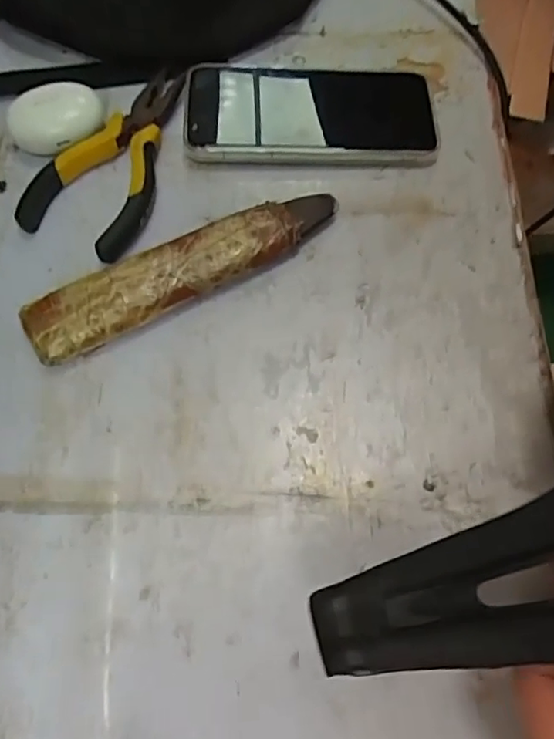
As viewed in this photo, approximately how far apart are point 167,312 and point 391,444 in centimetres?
14.0

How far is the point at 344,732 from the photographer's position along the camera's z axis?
0.807 feet

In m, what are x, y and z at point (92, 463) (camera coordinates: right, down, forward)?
(-0.093, 0.048, 0.296)

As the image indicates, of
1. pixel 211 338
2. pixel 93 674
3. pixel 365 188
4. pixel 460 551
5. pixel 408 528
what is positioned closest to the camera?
pixel 460 551

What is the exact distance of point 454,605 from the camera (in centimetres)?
20.4

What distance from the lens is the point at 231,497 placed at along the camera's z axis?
0.289 m

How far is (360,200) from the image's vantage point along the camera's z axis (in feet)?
1.214

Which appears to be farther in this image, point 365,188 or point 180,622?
point 365,188

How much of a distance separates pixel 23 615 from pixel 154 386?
4.82 inches

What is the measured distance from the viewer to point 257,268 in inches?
13.40

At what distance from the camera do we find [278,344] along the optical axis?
32.3 centimetres

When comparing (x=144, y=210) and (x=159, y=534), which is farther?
(x=144, y=210)

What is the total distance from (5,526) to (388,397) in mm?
200

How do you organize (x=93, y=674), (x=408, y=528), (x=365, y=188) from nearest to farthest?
1. (x=93, y=674)
2. (x=408, y=528)
3. (x=365, y=188)

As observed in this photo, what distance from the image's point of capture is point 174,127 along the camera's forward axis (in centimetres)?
39.3

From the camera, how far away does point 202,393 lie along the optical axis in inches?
12.22

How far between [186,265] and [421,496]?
0.175m

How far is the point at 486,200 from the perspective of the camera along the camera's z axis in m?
0.369

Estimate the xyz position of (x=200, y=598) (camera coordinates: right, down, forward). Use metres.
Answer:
(-0.035, 0.105, 0.269)

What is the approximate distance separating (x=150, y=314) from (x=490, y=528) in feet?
0.658

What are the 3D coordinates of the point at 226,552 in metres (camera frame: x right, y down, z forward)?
(-0.024, 0.087, 0.279)

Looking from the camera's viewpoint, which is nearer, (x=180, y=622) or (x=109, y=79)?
(x=180, y=622)

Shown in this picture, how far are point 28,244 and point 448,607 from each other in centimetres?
30.1
